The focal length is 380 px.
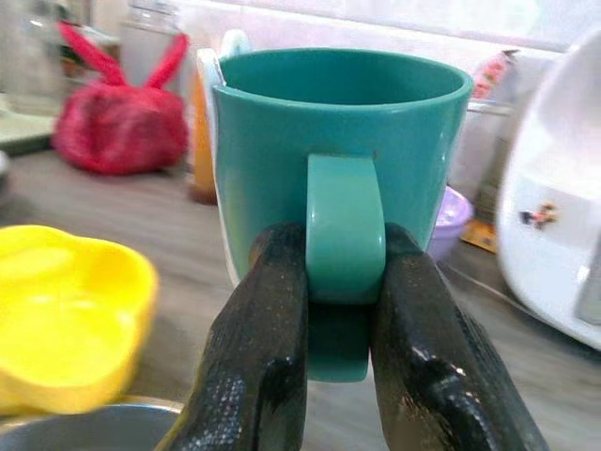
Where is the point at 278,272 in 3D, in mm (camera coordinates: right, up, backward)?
(-4, -10, -70)

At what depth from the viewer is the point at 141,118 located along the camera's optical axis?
478 mm

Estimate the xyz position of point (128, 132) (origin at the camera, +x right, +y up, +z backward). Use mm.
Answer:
(-215, 110, -473)

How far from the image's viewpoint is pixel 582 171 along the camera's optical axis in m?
0.337

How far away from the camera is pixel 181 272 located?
1.055ft

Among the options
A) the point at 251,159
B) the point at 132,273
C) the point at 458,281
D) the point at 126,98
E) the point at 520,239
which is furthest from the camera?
the point at 126,98

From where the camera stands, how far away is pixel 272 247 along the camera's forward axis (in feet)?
0.258

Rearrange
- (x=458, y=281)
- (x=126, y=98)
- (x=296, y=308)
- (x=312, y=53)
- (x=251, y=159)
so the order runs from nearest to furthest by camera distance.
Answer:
(x=296, y=308), (x=251, y=159), (x=312, y=53), (x=458, y=281), (x=126, y=98)

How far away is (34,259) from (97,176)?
28.4 centimetres

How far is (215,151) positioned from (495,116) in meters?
0.482

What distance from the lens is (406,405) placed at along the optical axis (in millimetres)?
62

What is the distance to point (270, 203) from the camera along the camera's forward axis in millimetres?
104

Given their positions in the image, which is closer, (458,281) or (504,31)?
(458,281)

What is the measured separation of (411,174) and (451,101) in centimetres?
2.1

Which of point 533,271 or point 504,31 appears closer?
point 533,271

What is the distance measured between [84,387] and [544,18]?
0.629 meters

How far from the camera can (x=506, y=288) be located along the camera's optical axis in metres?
0.380

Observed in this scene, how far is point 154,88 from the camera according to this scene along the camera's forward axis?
1.727 feet

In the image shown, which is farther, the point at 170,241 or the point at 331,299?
the point at 170,241

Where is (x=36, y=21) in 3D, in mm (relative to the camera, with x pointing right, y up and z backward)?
(-407, 306, -586)

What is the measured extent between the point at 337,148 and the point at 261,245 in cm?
2.9

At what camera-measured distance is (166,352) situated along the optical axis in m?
0.238
